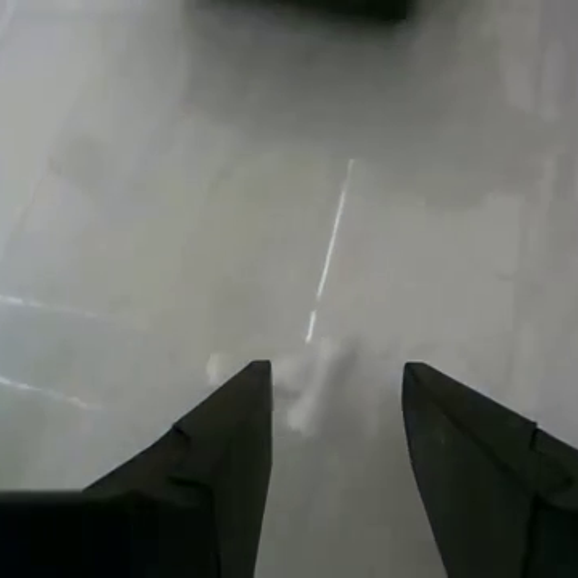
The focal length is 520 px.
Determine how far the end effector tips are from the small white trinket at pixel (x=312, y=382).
1.7 cm

